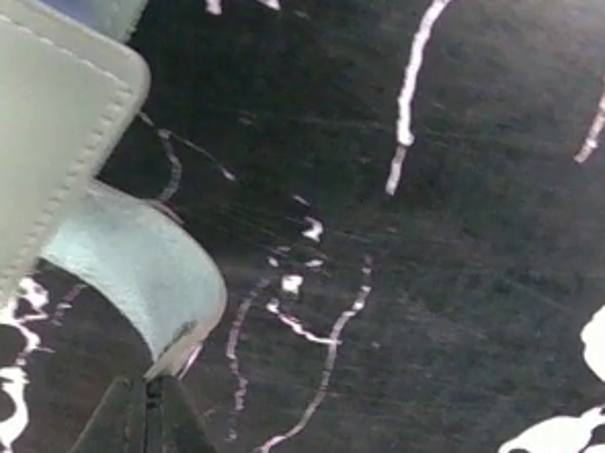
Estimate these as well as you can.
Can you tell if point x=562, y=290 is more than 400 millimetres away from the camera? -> Nope.
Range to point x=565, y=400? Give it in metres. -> That's 0.187 metres.
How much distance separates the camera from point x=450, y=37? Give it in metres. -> 0.137 metres or so.
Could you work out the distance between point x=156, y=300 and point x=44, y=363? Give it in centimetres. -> Looks like 4.2 centimetres.
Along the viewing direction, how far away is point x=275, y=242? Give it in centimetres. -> Roughly 16.4 centimetres from the viewpoint.
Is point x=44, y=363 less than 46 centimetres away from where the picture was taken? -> Yep.
